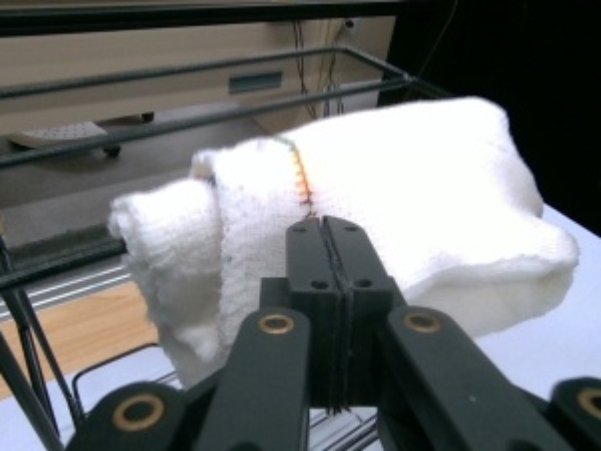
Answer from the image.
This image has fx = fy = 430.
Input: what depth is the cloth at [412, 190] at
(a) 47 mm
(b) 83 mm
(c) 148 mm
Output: (c)
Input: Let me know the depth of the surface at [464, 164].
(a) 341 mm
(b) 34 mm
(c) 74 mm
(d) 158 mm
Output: (d)
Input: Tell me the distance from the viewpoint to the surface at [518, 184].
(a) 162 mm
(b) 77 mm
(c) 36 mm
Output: (a)
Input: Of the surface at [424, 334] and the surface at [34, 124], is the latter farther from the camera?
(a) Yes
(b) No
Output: (a)
